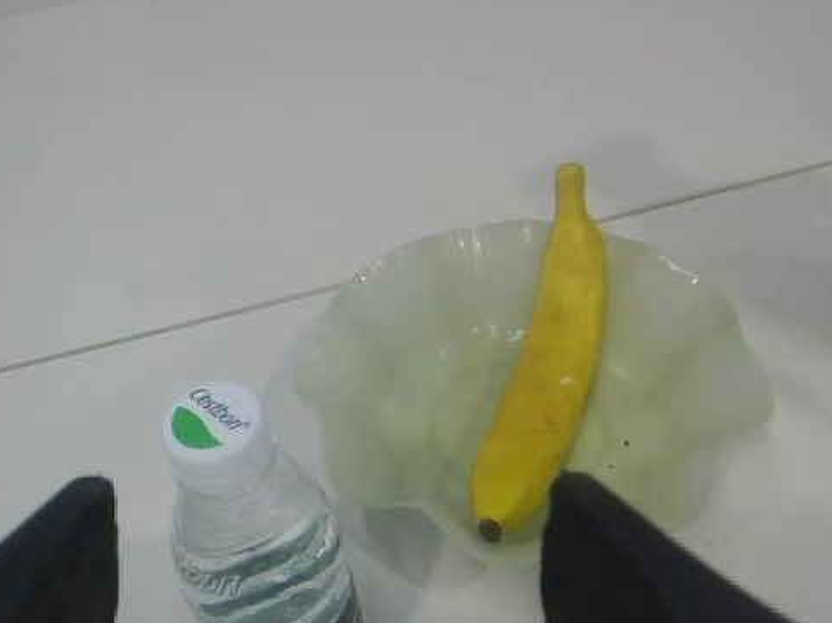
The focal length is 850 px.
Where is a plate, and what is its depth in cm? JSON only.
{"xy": [701, 366], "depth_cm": 41.7}
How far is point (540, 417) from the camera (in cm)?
40.9
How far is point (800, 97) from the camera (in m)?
0.636
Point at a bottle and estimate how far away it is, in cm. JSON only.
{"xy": [268, 590], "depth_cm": 27.7}
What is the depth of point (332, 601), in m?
0.296
